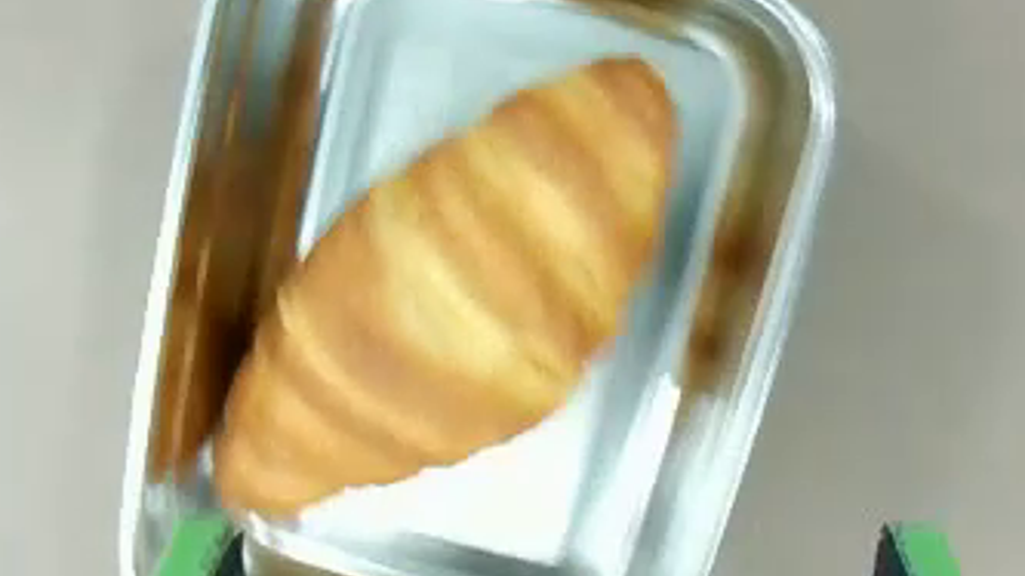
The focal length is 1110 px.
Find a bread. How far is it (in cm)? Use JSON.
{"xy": [454, 309], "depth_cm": 22.9}
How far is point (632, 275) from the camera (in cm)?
24.5
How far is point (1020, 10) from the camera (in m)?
0.252
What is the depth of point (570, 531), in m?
0.281
